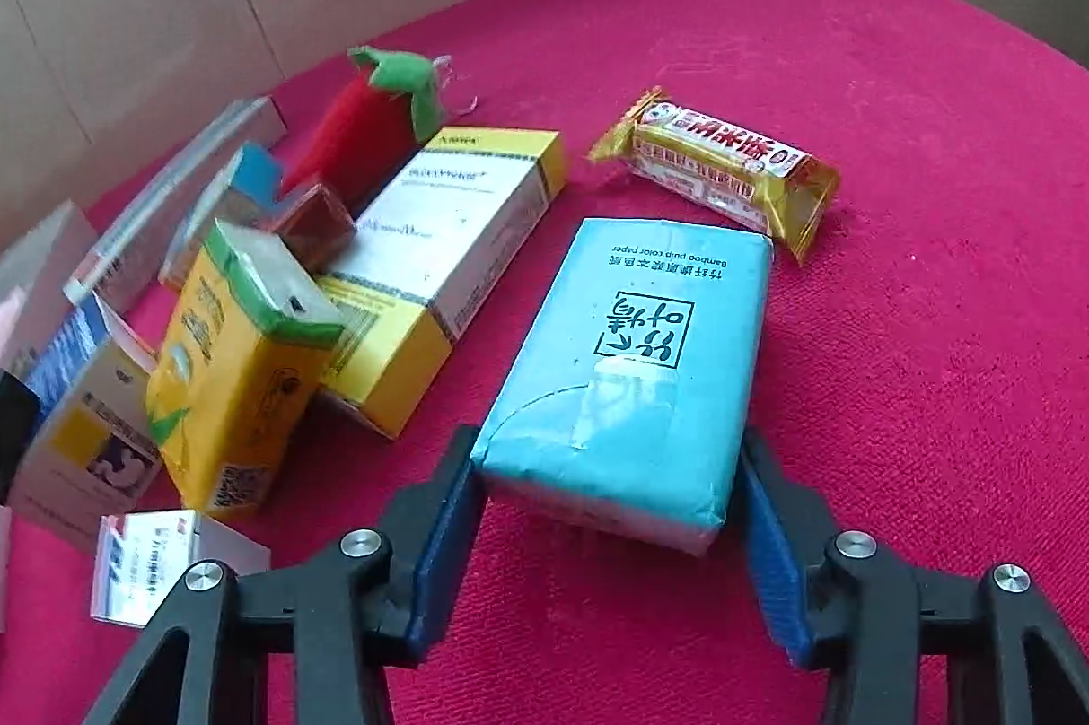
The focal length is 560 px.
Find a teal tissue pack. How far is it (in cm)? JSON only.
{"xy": [613, 424], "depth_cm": 10.1}
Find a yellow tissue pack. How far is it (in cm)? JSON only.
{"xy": [250, 343], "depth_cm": 10.9}
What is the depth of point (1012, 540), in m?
0.10
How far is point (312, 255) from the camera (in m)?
0.16
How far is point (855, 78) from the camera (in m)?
0.22
